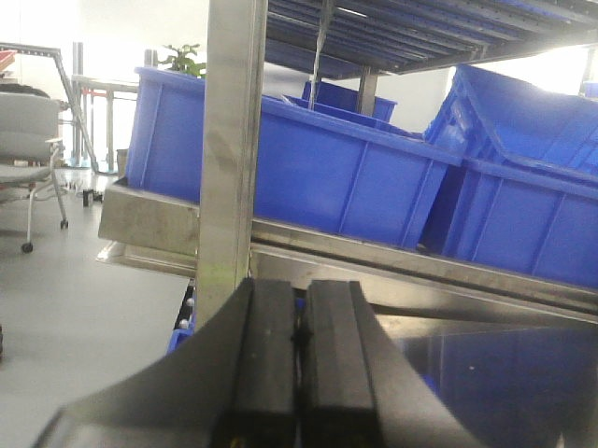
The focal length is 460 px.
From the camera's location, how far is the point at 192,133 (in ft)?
1.983

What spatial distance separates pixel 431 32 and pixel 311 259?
1171mm

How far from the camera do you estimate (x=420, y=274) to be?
2.088 ft

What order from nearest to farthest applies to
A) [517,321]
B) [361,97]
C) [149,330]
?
[517,321]
[149,330]
[361,97]

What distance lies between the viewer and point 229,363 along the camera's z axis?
0.257ft

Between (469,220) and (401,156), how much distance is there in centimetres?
13.5

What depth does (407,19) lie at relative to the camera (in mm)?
1346

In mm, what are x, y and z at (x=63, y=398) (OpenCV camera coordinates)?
(-673, 591, 1403)

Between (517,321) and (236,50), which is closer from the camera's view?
(236,50)

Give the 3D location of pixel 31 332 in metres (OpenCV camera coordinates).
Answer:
(-0.950, 0.486, 1.736)

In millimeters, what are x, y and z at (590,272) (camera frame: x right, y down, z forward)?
(451, 104, 690)

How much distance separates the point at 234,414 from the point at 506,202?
0.668 metres

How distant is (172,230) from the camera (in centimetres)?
58.8

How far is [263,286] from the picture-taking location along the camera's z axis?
110 mm

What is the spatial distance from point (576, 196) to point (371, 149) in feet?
0.986

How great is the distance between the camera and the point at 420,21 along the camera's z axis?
4.455ft

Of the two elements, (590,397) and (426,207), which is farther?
(426,207)

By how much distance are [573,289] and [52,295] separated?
1.999 meters

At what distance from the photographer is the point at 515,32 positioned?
1.293 m

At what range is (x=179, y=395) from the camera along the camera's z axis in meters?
0.068

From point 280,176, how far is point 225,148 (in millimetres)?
129

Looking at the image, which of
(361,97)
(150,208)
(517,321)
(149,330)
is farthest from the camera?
(361,97)

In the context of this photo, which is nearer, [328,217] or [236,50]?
[236,50]
